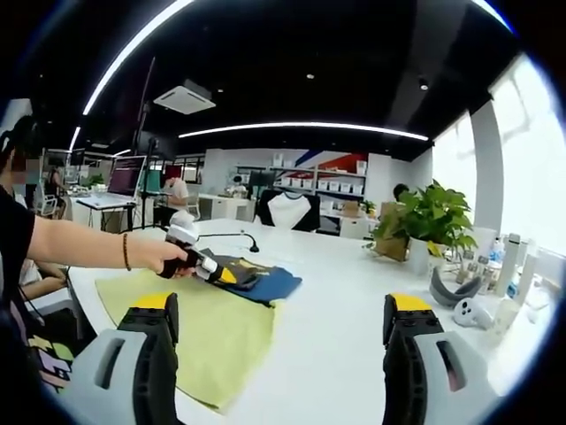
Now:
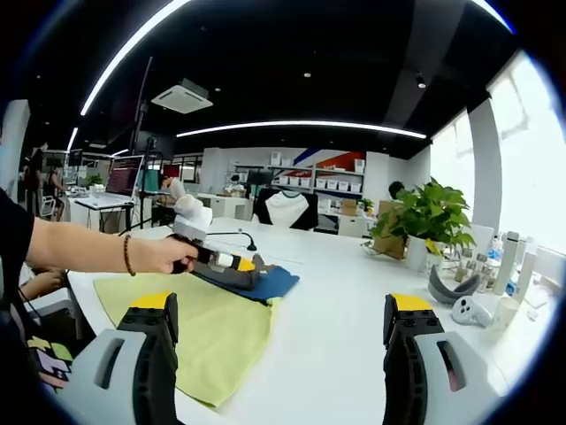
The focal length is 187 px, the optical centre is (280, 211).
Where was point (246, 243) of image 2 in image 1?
[248, 245]
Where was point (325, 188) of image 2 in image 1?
[326, 189]
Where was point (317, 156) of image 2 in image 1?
[318, 157]
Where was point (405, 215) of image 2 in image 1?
[407, 217]
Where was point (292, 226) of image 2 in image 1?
[294, 227]
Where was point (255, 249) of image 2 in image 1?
[257, 250]
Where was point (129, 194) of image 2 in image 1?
[131, 194]
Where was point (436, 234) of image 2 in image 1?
[438, 236]
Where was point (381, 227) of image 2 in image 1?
[383, 229]
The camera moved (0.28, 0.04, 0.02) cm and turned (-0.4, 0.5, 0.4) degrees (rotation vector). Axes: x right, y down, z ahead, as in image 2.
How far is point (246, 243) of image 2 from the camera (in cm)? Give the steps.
Same point in image 1: (248, 245)
Lens distortion: small
Without the rotation = (248, 245) rotated by (0.4, -0.5, -0.4) degrees = (247, 244)
Shift in x = 247 - 246 = 1 px, too small to triangulate
Depth: about 76.0 cm
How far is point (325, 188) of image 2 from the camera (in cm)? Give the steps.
Same point in image 1: (326, 189)
Lens distortion: small
Without the rotation = (326, 189) rotated by (0.4, -0.5, -0.4) degrees = (324, 187)
Shift in x = 324 - 325 = -1 px, too small to triangulate
Depth: about 510.0 cm
